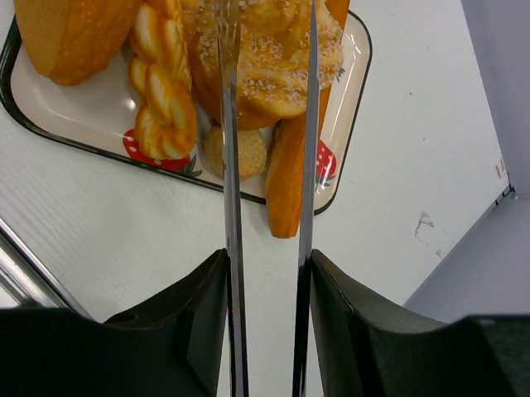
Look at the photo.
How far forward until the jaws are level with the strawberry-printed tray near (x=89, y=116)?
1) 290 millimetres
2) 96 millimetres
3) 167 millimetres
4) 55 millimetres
3)
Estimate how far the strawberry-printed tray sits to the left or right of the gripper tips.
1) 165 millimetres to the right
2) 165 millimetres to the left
2)
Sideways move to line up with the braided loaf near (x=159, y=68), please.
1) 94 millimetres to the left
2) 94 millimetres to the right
1)
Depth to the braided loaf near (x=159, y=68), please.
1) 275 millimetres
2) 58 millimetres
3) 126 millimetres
1)
